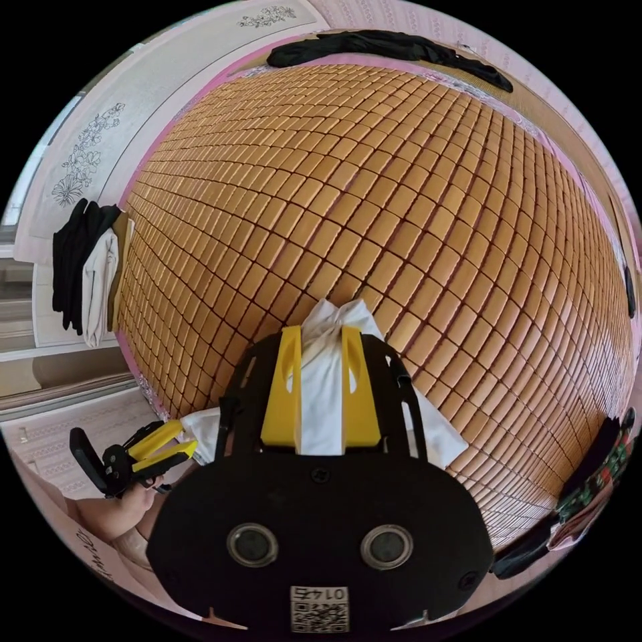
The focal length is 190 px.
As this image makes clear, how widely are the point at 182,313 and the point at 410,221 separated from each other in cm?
27.9

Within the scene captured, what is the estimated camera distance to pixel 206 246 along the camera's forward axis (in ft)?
0.644

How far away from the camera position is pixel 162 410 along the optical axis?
23.7 centimetres

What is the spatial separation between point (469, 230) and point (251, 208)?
0.223 metres

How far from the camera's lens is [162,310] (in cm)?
22.1

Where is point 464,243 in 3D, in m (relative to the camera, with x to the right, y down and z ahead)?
(0.130, -0.076, 0.130)

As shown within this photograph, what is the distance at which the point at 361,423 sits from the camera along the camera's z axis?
0.063 metres

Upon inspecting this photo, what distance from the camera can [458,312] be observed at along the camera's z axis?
139mm

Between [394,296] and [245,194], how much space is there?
0.205 metres

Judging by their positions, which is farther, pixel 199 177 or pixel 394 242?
pixel 199 177

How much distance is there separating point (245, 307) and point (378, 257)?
138mm

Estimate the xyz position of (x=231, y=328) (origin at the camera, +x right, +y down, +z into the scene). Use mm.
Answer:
(-96, 1, 188)

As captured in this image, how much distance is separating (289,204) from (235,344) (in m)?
0.156

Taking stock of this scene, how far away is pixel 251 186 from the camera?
0.583ft

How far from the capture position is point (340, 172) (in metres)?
0.152

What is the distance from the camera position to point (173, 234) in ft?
0.713

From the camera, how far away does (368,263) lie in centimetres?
15.4

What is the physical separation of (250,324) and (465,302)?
20.7 cm

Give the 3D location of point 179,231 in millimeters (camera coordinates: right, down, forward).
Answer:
(-213, -146, 213)
